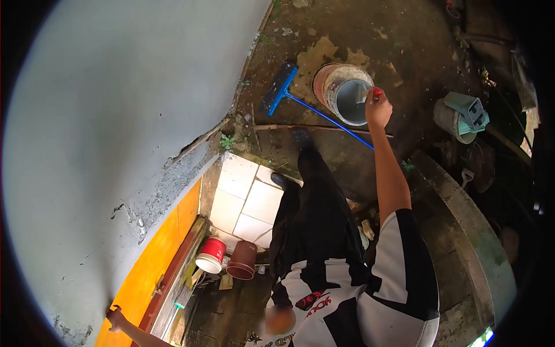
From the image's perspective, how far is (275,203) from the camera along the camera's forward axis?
60.96 inches

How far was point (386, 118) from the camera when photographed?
1.473 ft

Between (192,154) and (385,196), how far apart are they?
0.860 m

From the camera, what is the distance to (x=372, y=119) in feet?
1.500

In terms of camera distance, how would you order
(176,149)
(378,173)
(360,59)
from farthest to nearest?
(360,59)
(176,149)
(378,173)

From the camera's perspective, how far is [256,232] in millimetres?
1870

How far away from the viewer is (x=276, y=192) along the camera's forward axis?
58.57 inches

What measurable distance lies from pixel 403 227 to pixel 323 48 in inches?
85.06

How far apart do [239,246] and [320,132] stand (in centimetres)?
154.5

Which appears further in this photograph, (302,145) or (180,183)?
(302,145)

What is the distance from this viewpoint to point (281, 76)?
41.43 inches

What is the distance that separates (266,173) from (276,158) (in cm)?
15.6

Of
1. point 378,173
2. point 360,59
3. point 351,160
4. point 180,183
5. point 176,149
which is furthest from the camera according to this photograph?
point 351,160

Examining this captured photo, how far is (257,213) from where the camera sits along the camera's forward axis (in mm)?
1681

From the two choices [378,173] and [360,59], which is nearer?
[378,173]

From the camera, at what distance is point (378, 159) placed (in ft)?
1.406

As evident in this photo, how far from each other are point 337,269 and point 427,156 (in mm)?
1146

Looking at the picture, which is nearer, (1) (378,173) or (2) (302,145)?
(1) (378,173)

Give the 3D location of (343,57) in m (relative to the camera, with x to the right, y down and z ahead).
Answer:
(0.446, -0.739, 0.958)

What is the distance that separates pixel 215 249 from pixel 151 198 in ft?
5.180

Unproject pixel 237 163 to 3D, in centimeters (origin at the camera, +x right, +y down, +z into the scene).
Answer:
(-32.3, -4.1, 145.2)

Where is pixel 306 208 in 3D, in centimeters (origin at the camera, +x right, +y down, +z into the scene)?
(11.4, 14.8, 65.1)

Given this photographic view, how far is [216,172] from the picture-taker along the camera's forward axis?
4.982ft
